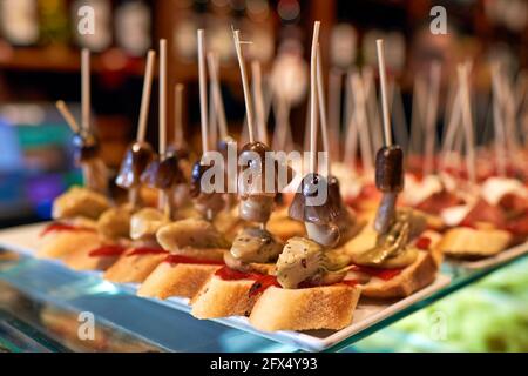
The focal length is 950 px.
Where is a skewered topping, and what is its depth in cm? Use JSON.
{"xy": [393, 243], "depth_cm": 46.3}
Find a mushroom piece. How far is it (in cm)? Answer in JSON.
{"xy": [388, 185], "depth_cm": 45.4}
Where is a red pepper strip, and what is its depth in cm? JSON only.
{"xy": [252, 276], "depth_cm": 42.5}
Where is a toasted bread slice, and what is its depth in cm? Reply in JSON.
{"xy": [305, 308], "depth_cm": 40.4}
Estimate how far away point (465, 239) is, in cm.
52.4
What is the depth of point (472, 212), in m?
0.550
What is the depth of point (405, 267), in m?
0.458
